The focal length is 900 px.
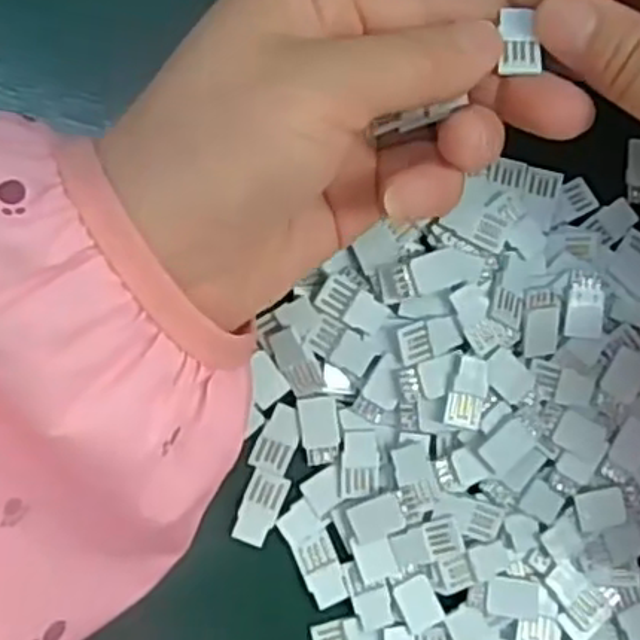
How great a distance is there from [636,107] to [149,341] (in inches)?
5.21

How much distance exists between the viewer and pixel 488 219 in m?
0.266

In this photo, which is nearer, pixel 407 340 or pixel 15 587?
pixel 15 587

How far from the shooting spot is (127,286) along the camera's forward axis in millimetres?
189

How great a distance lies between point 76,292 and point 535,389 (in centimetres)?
14.6

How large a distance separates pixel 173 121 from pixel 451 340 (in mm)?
112

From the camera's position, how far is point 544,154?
0.915 ft

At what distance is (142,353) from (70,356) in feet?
0.053

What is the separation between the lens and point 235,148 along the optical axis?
7.67 inches

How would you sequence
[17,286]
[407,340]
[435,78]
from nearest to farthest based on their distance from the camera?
[17,286] < [435,78] < [407,340]

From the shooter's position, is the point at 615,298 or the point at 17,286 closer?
the point at 17,286

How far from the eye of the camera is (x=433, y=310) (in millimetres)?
267

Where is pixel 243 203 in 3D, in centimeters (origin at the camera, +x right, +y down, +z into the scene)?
(-1.7, -2.6, 20.1)

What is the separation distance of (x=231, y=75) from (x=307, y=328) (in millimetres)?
94

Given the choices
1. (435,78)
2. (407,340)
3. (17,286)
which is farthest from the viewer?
(407,340)

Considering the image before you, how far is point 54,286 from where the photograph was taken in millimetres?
181

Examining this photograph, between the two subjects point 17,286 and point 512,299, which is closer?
point 17,286

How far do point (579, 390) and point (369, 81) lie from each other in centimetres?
12.3

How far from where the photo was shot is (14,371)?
0.178m

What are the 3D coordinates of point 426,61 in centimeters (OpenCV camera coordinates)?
(2.6, -6.3, 21.4)

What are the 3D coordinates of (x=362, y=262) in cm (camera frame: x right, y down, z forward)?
(1.3, -1.7, 26.8)

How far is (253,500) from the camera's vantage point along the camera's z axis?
275mm

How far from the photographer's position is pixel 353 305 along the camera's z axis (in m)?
0.266
